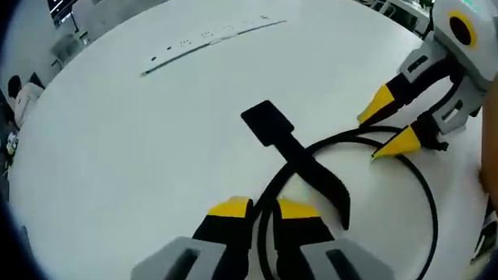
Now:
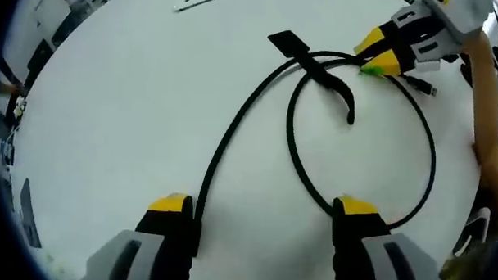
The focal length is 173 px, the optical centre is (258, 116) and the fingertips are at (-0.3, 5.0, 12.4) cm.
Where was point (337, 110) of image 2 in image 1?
[328, 212]
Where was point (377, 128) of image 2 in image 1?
[376, 222]
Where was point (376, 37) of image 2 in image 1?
[384, 100]
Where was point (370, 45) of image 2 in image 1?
[377, 111]
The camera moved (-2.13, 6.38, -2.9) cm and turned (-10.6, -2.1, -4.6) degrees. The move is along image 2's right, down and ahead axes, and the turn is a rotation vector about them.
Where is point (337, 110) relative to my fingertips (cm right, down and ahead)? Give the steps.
In image 1: (328, 212)
Lens distortion: too large to triangulate
Depth ~ 15.3 cm
Right of the camera ~ 7.4 cm
Down from the camera ~ -0.6 cm
Offset = (right, down, depth) - fingertips = (7.4, -0.6, 15.3) - (-0.3, 5.0, 12.4) = (7.7, -5.6, 2.9) cm
Is that point where the fingertips would close? no
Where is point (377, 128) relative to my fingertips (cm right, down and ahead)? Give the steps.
In image 1: (376, 222)
Lens distortion: too large to triangulate
Depth ~ 14.3 cm
Right of the camera ~ 11.8 cm
Down from the camera ~ 1.3 cm
Offset = (right, down, depth) - fingertips = (11.8, 1.3, 14.3) - (-0.3, 5.0, 12.4) = (12.1, -3.7, 1.9) cm
Is that point where the fingertips would close? no
